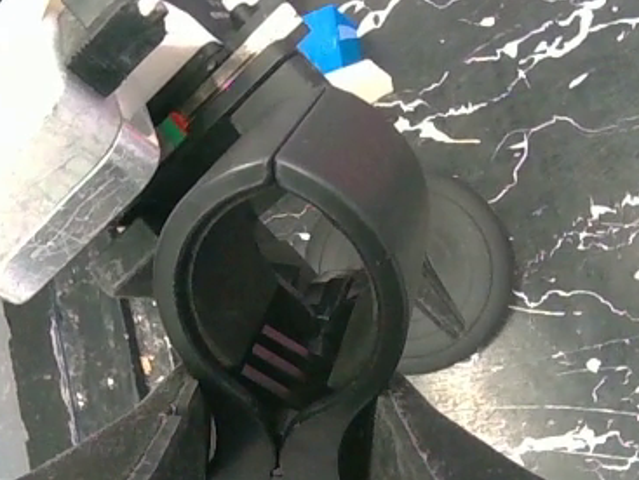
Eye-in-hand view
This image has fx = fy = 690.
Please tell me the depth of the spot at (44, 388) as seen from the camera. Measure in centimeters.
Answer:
50.7 centimeters
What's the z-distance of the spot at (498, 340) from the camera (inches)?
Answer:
14.1 inches
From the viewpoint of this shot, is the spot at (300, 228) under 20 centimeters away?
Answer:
No
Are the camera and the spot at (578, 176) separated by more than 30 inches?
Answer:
No
